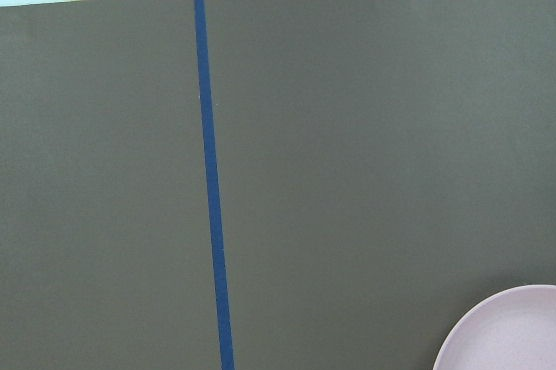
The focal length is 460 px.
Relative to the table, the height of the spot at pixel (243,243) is zero millimetres.
